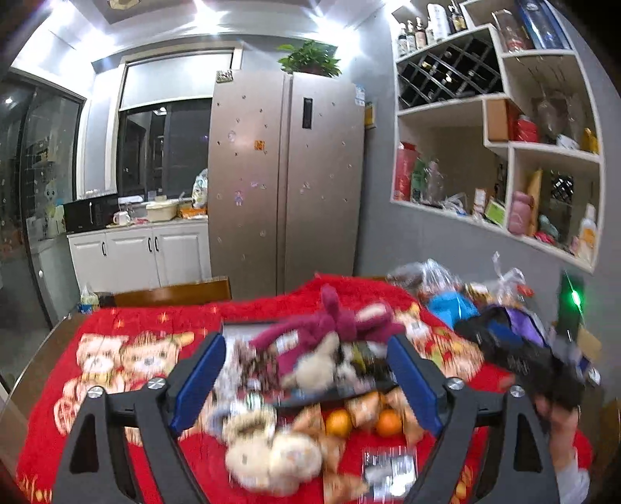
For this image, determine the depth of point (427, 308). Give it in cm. Approximately 57 centimetres.
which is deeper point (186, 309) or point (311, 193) Point (311, 193).
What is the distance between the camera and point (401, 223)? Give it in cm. Approximately 115 centimetres.
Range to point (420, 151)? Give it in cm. Approximately 110 centimetres.
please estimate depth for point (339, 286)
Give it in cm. Approximately 67 centimetres.
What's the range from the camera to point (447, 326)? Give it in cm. Approximately 48 centimetres.
